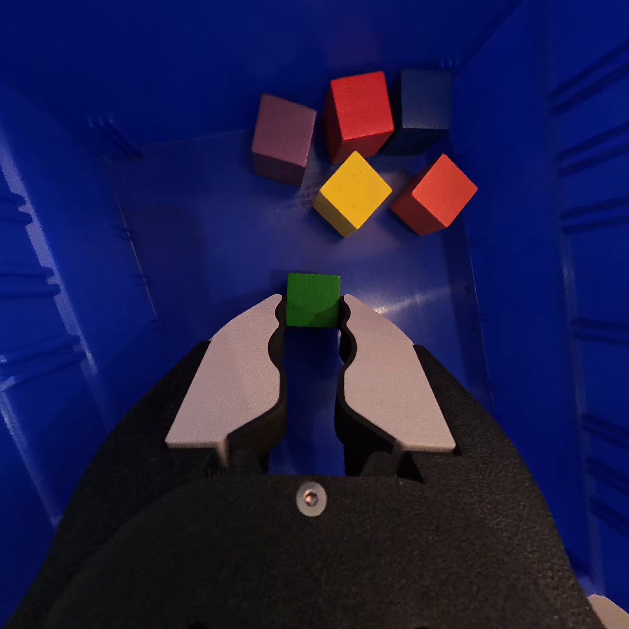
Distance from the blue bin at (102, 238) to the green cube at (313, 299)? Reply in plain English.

The segment joining the green cube at (313, 299) and the blue bin at (102, 238) has a length of 3.8 inches.

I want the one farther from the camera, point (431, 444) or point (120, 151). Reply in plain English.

Measured from the camera, the farther of point (431, 444) and point (120, 151) is point (120, 151).

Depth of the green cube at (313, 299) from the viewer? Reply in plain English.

In this image, the depth of the green cube at (313, 299) is roughly 4.9 inches.

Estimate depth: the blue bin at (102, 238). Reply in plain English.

The blue bin at (102, 238) sits 4.5 inches from the camera.

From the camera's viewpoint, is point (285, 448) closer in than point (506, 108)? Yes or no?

no

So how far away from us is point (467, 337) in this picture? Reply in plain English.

The camera depth at point (467, 337) is 6.6 inches.

